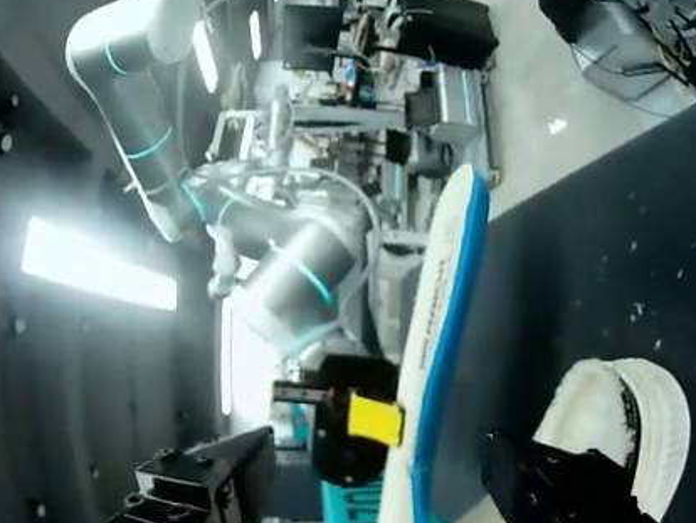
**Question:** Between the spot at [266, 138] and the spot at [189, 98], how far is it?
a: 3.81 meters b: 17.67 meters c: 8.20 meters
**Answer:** a

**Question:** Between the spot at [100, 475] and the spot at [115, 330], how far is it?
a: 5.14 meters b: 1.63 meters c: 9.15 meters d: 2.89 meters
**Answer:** b

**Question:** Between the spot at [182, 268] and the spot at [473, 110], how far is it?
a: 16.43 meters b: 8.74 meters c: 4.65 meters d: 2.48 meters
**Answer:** c

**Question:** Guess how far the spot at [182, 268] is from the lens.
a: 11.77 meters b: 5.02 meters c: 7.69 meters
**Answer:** b

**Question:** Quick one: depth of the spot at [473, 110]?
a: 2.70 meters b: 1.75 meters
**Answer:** b

